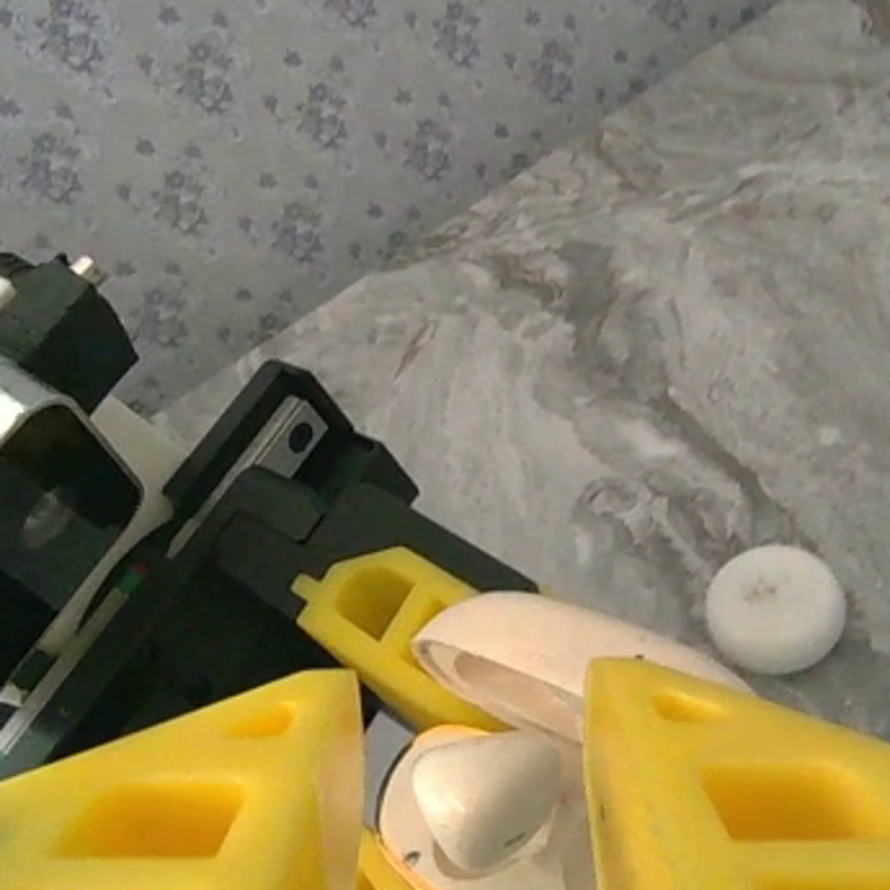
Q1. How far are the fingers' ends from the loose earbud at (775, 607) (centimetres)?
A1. About 29.2 cm straight-line.

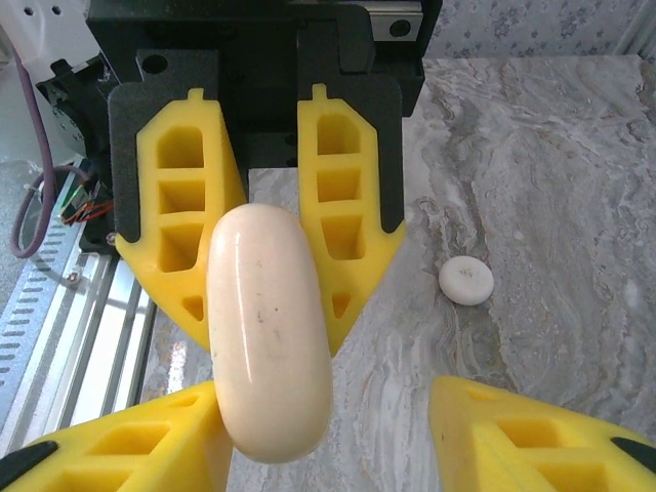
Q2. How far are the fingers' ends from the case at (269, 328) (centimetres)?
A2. About 3.2 cm straight-line.

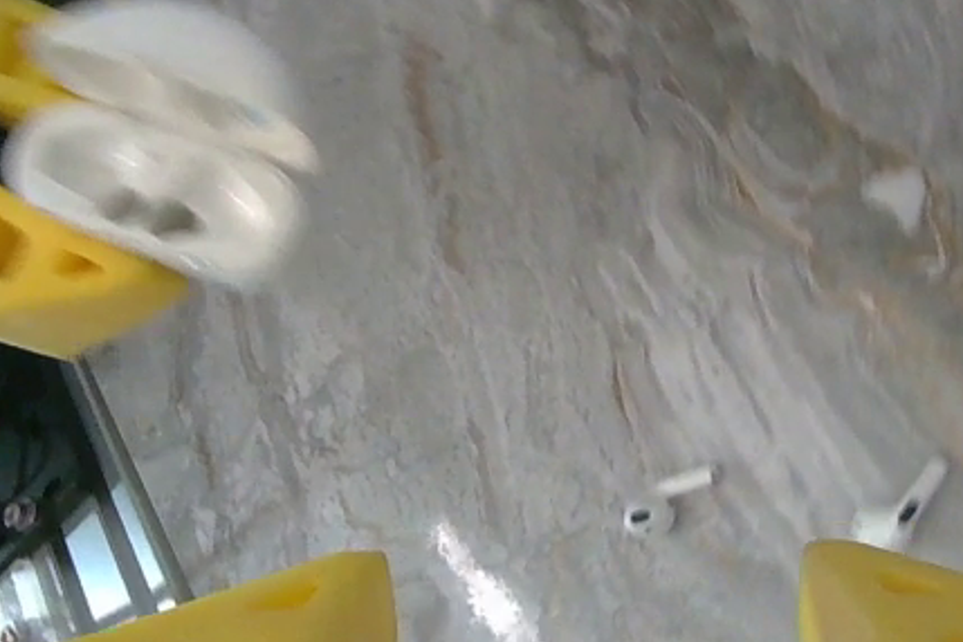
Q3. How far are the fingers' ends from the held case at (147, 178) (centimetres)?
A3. About 10.1 cm straight-line.

